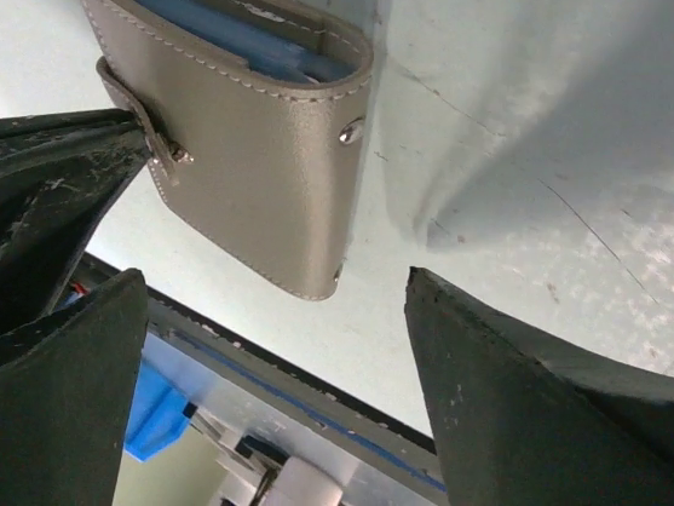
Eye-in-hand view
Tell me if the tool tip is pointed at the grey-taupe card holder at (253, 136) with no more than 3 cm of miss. no
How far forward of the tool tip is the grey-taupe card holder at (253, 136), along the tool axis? 0.5 cm
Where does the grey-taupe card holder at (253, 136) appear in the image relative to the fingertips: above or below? above
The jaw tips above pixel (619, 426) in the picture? yes
